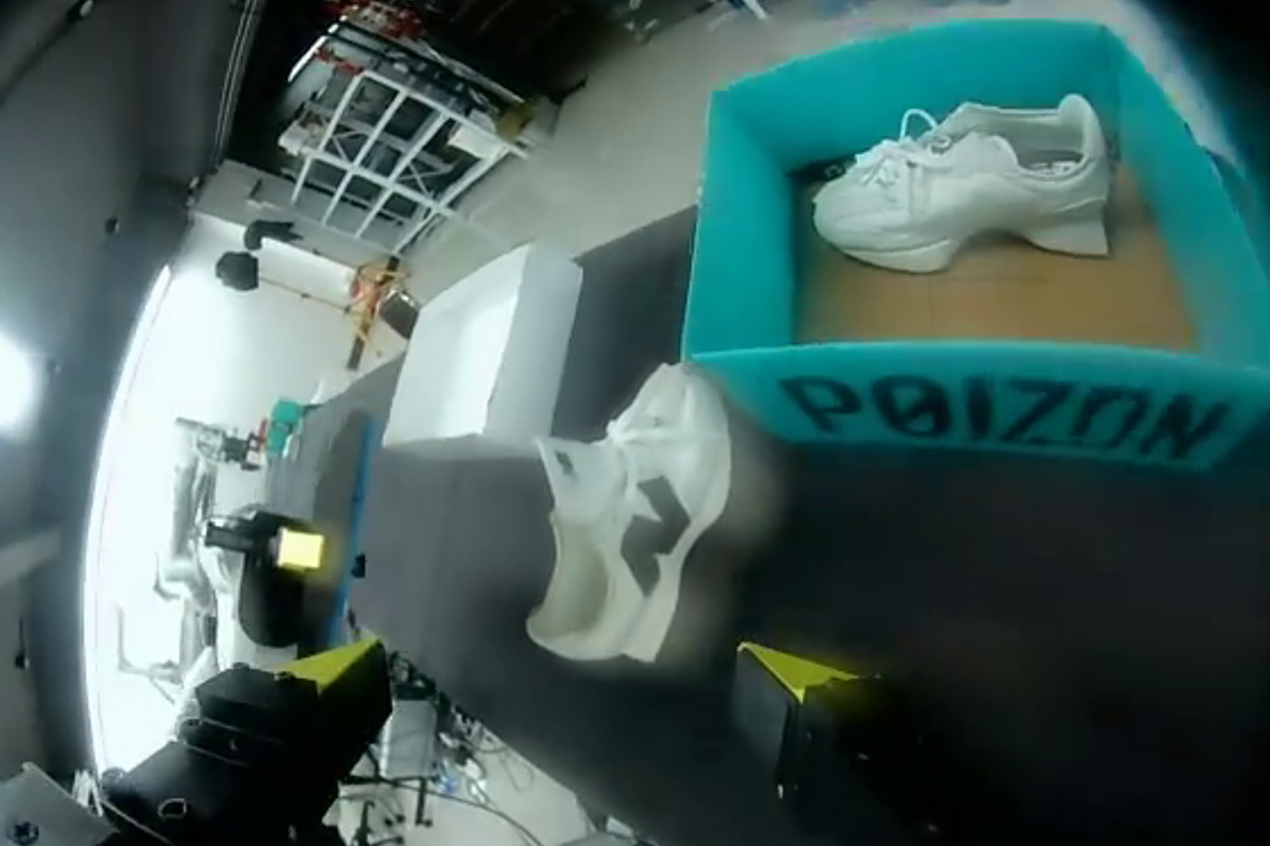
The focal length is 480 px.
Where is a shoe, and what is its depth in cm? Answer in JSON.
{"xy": [640, 493], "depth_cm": 39.2}
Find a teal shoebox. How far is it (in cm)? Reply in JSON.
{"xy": [767, 364], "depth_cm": 24.8}
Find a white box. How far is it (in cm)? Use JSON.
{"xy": [515, 364], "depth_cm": 59.2}
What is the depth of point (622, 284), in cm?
58.9
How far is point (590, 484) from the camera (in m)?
0.37
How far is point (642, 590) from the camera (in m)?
0.40
